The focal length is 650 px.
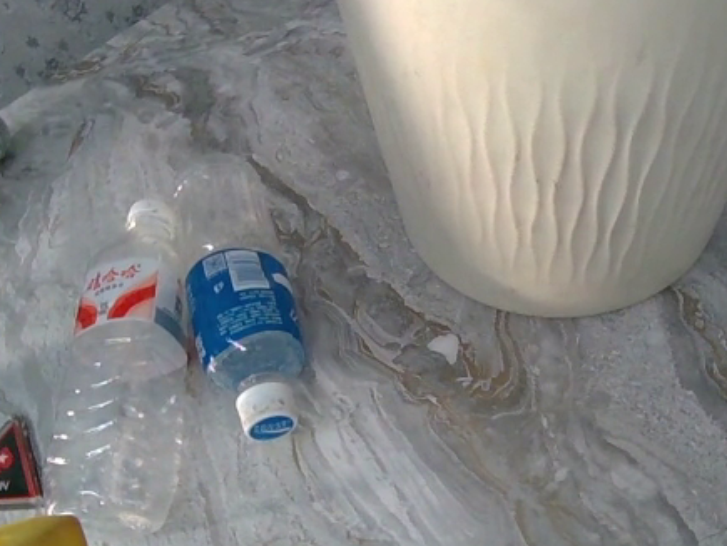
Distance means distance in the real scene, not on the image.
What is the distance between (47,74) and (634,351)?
67.5 centimetres

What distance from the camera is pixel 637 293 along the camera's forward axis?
0.386m

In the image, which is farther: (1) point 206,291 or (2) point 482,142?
(1) point 206,291

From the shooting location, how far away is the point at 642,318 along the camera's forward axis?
39.2 centimetres

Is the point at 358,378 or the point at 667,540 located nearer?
the point at 667,540

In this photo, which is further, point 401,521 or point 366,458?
point 366,458

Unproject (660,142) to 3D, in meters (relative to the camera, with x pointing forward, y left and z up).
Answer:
(0.277, -0.129, 0.057)

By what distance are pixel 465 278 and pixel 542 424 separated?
0.101m

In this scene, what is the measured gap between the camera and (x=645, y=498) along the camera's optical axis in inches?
12.90

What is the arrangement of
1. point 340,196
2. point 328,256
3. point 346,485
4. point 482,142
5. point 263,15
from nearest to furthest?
point 482,142, point 346,485, point 328,256, point 340,196, point 263,15

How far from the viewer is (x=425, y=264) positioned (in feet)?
1.475

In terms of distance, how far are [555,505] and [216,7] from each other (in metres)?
0.612

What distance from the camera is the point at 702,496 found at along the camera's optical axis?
1.058 ft

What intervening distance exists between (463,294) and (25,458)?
0.957 ft

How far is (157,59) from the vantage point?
671 mm

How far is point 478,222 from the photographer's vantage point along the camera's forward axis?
345 mm

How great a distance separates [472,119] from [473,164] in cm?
3.0

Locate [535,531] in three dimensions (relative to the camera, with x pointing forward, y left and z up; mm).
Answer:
(329, -90, -135)

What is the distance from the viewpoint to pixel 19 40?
0.704 m

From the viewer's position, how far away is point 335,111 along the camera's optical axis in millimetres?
569

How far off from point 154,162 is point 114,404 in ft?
0.786

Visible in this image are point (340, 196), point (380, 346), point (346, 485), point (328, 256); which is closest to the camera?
point (346, 485)

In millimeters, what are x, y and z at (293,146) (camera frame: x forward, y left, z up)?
(551, 57, 105)
